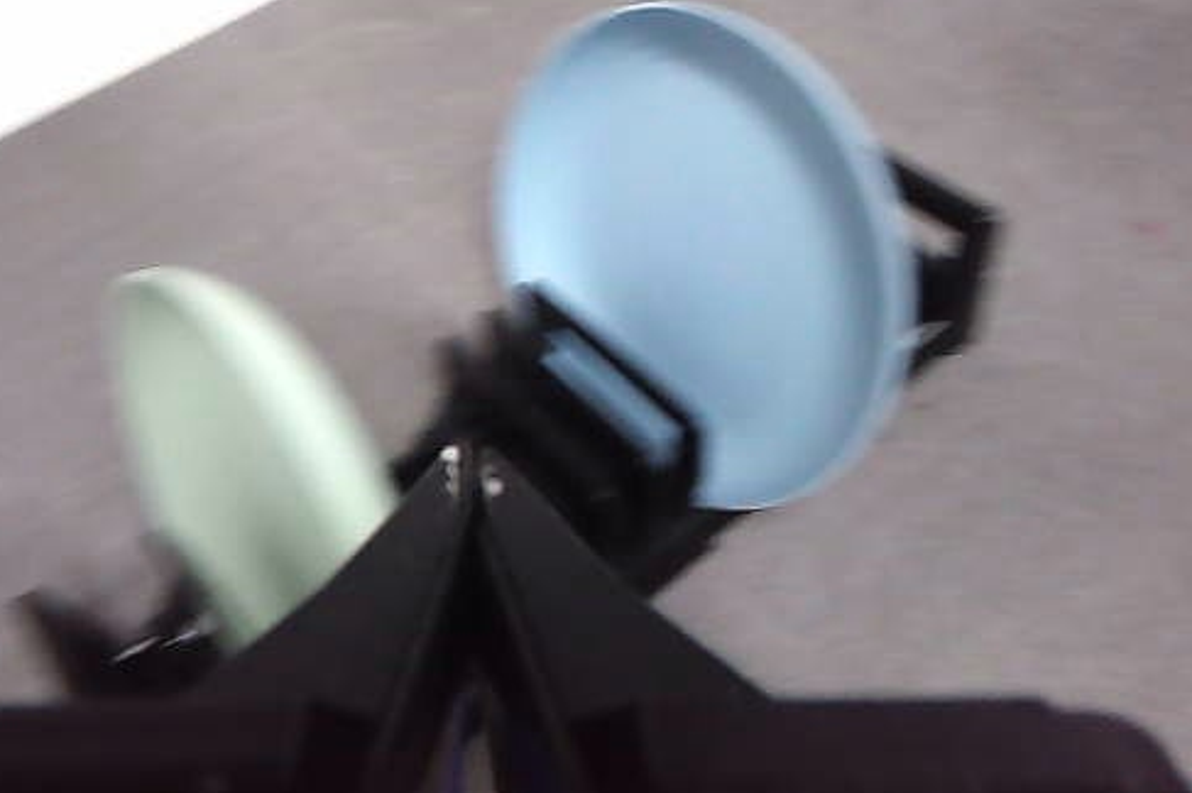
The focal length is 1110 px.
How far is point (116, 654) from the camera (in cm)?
43.4
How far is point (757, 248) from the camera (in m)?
0.44
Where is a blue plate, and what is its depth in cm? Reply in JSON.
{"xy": [701, 199], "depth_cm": 46.0}
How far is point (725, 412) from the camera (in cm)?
45.6
